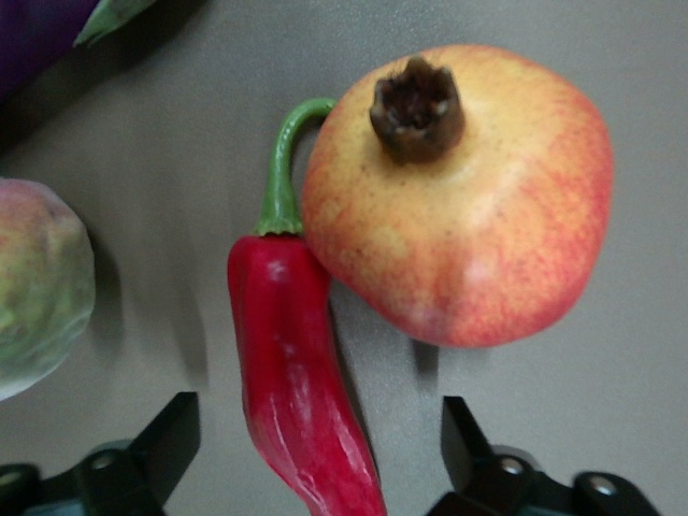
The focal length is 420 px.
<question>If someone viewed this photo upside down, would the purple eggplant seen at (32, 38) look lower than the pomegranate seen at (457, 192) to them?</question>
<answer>Yes.</answer>
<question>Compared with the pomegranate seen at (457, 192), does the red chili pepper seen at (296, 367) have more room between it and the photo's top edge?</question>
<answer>Yes.</answer>
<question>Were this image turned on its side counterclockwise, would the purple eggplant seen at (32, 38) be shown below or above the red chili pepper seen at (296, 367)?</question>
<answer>Below.</answer>
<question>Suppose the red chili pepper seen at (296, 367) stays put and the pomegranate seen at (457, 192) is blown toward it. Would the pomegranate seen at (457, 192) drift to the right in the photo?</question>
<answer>No.</answer>
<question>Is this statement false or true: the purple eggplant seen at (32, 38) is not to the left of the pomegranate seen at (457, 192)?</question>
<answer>False.</answer>
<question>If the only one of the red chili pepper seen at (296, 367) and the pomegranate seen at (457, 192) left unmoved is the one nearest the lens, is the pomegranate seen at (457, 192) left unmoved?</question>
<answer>Yes.</answer>
